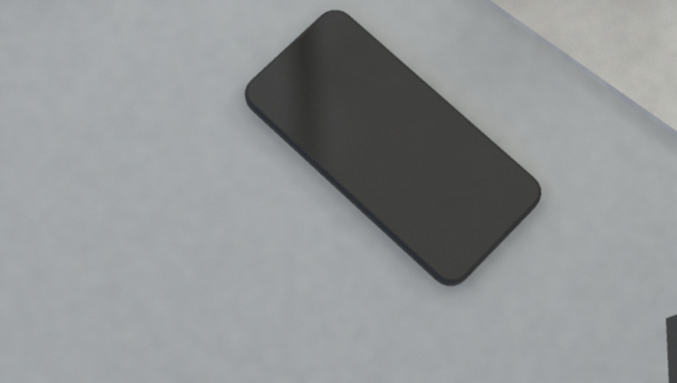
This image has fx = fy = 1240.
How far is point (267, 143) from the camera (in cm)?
65.4
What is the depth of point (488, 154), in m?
0.64
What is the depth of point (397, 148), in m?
0.65
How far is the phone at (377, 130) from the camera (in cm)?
66.1
